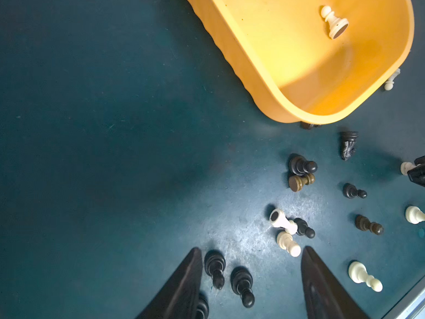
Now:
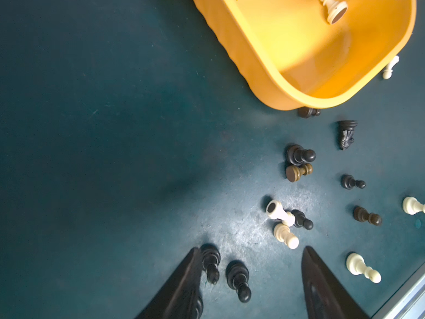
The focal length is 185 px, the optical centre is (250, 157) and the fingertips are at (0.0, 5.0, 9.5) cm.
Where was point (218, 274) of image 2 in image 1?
[223, 279]
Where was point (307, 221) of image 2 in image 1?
[309, 230]
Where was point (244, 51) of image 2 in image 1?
[247, 69]
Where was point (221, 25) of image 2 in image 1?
[226, 44]
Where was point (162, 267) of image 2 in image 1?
[170, 271]
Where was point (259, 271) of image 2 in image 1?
[263, 277]
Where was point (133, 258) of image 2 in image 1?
[143, 263]
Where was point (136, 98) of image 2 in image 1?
[148, 113]
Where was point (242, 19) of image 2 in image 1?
[244, 40]
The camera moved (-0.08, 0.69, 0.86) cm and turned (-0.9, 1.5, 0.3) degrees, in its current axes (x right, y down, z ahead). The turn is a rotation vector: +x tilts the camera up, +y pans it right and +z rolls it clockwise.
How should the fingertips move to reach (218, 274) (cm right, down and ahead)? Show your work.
Same point in image 1: (223, 279)
Lens distortion: small
With the camera's turn undone = (223, 279) rotated by (0.9, -1.5, -0.3) degrees = (219, 276)
Parallax in y = 276 − 274 = 2 px, too small to triangulate
Depth by eye ≈ 13.9 cm
Right of the camera ≈ -2.5 cm
Down from the camera ≈ 8.2 cm
Offset = (right, down, depth) − fingertips = (-2.5, 8.2, 13.9) − (0.0, 5.0, 9.5) = (-2.5, 3.2, 4.4) cm
Between the fingers? no
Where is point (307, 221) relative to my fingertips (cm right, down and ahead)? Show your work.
Same point in image 1: (309, 230)
Lens distortion: small
With the camera's turn undone = (309, 230) rotated by (0.9, -1.5, -0.3) degrees = (304, 226)
Parallax in y = 226 − 221 = 5 px, too small to triangulate
Depth by eye ≈ 17.6 cm
Right of the camera ≈ 5.3 cm
Down from the camera ≈ 5.8 cm
Offset = (right, down, depth) − fingertips = (5.3, 5.8, 17.6) − (0.0, 5.0, 9.5) = (5.3, 0.8, 8.1) cm
Between the fingers? no
